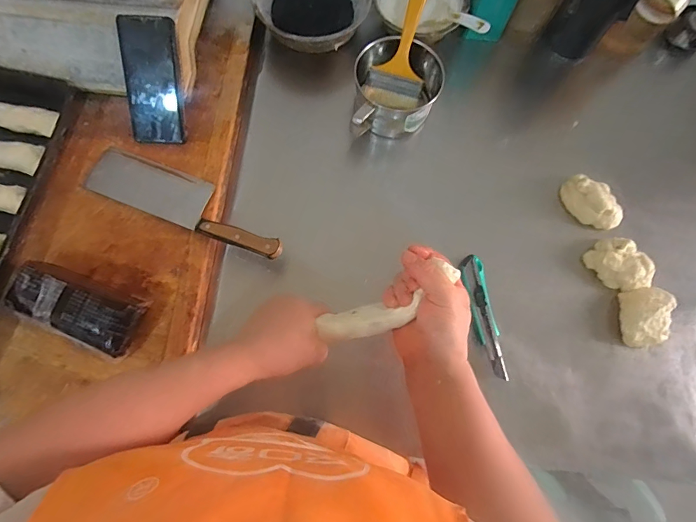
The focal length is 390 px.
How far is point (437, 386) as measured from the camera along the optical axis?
14.39 inches

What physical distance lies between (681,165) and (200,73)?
2.604ft

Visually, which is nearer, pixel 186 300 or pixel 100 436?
pixel 100 436

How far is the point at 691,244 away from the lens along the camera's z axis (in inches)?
23.60

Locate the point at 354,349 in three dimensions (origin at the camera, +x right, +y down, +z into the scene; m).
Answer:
(0.009, 0.121, 0.537)

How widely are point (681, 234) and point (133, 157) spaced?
0.831 m

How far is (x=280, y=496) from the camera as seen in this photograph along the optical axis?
232 millimetres

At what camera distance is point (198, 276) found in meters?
0.528

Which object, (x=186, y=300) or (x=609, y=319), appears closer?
(x=186, y=300)

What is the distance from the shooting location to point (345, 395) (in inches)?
20.83

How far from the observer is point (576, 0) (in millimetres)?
607

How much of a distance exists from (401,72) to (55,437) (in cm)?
62.0

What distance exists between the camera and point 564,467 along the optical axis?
532mm

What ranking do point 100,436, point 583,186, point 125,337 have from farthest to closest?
point 583,186 → point 125,337 → point 100,436

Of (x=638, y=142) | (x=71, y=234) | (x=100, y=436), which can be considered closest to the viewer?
(x=100, y=436)

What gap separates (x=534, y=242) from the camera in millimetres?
604

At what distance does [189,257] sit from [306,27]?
0.463 meters

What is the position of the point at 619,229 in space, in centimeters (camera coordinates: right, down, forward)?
(42.6, -4.9, 61.7)

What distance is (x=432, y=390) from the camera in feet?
1.201

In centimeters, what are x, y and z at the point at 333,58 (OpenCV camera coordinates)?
(-2.5, -34.9, 67.4)

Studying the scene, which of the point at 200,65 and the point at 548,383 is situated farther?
the point at 200,65

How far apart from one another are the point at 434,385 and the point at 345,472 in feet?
0.424

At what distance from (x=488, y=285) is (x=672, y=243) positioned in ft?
0.963
